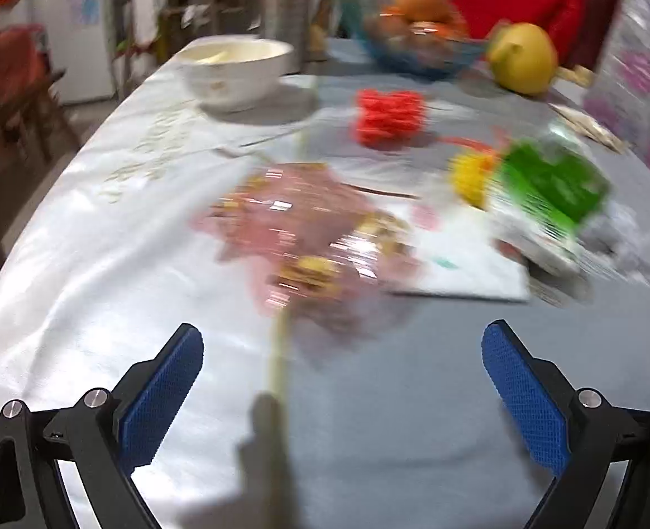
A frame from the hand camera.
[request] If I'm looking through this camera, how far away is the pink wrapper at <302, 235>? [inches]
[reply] The estimated depth of the pink wrapper at <302, 235> from the camera is 6.6in.
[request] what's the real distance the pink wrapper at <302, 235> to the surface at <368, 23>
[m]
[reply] A straight line from the pink wrapper at <302, 235> to the surface at <368, 23> would be 0.392m long.
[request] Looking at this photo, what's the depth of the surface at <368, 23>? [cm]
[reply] The surface at <368, 23> has a depth from the camera of 38.8cm.
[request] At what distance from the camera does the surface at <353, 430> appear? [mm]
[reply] Looking through the camera, the surface at <353, 430> is about 137mm away.
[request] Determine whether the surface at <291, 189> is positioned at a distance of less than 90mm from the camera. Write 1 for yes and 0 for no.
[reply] 0
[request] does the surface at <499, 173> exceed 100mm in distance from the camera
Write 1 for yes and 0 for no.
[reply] 1
